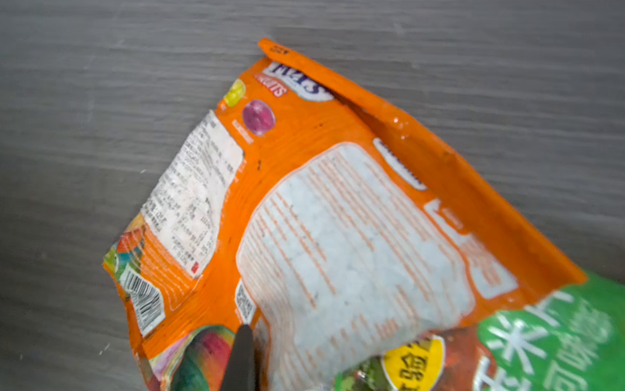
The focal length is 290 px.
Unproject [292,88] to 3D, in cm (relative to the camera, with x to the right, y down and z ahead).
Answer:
(-1.0, -4.4, 12.6)

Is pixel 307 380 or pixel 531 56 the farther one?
pixel 531 56

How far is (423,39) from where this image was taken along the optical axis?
142 millimetres

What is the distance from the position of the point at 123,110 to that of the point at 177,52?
4.2 centimetres

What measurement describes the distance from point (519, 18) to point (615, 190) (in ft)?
0.264

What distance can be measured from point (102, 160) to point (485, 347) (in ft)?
0.645

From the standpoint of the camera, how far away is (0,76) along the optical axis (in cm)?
14.5

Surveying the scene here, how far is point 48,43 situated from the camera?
144mm

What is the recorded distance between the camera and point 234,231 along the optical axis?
0.380 ft

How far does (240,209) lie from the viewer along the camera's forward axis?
0.115m

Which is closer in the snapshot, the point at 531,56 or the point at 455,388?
the point at 455,388

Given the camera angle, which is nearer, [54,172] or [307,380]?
[307,380]

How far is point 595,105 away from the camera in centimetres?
14.2

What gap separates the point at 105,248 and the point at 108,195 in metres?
0.028

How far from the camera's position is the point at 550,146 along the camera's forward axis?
0.143 meters

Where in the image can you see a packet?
(325, 227)

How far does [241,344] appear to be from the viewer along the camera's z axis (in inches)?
3.35

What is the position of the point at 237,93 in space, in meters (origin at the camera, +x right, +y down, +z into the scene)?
(-0.036, -0.045, 0.132)
